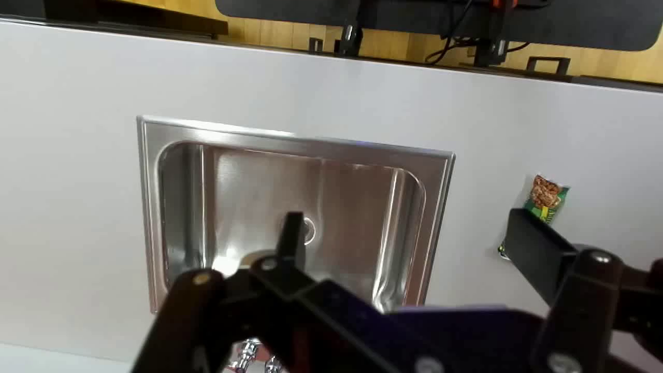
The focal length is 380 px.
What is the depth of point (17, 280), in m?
0.71
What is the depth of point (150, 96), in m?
0.57
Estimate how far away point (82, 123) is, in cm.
59.6
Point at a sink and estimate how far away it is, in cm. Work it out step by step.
Pixel: (290, 145)
Edge pixels: (143, 214), (437, 245)
Apparent span = sqrt((437 - 143)^2 + (245 - 214)^2) = 296 px
True span ≈ 47.9 cm
Distance from the camera = focal length * true span / apparent span = 380 * 47.9 / 296 = 61.5 cm
